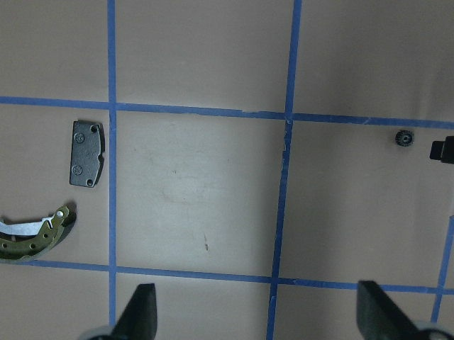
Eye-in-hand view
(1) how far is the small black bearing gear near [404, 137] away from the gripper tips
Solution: Around 14.4 in.
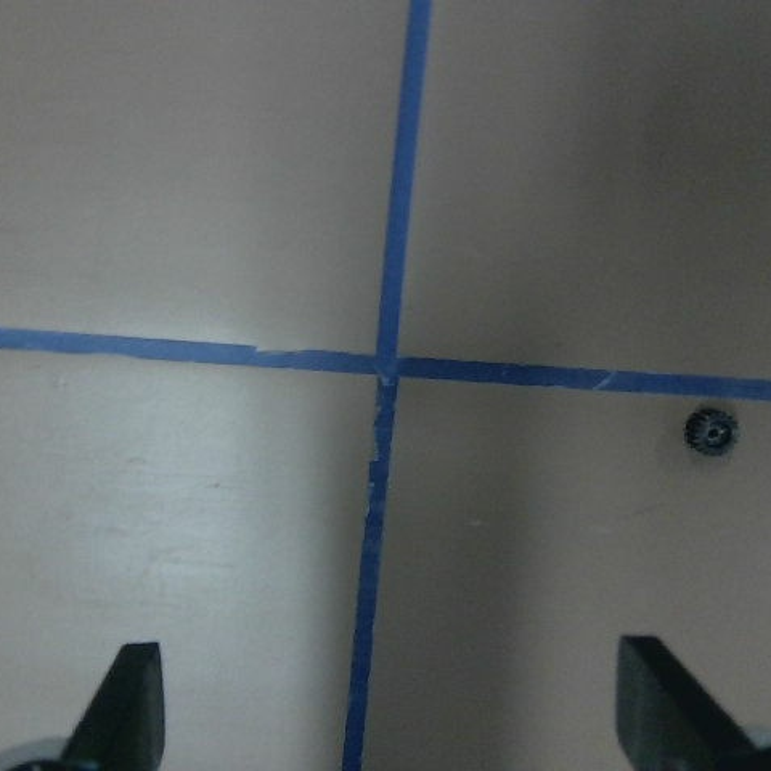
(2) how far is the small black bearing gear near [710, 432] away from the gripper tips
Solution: Around 10.2 in.
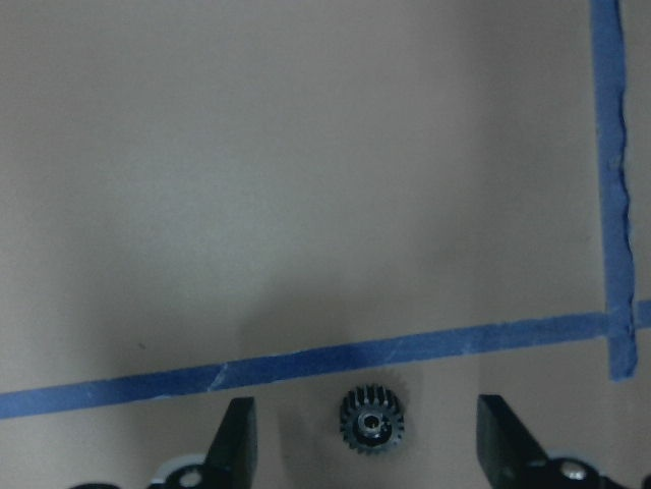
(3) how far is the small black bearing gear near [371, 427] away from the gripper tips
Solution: Around 0.3 in.
